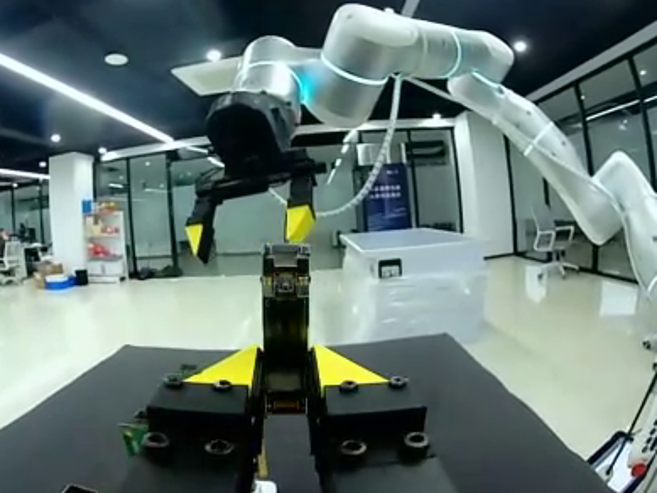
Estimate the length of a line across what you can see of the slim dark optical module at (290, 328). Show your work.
Real size ≈ 1.4 cm
Edge pixels: (262, 328), (308, 328)
Apparent size = 308 − 262 = 46 px
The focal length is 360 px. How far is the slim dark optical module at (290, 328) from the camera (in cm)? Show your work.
Depth = focal length × real size / apparent size = 360 × 1.4 / 46 = 11.0 cm
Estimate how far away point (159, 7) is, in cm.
230.0
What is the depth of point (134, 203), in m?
5.655
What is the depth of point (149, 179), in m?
5.684
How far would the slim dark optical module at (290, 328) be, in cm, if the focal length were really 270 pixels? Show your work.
Depth = focal length × real size / apparent size = 270 × 1.4 / 46 = 8.2 cm
